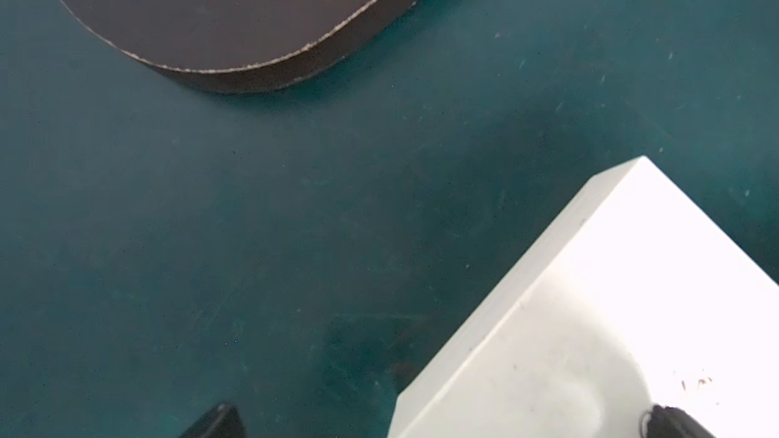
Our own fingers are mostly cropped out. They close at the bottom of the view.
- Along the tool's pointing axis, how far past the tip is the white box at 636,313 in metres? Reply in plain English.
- That'd be 0.013 m.
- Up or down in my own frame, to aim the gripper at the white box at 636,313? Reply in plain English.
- Go up.
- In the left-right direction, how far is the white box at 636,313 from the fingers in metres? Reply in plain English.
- Looks like 0.043 m right.
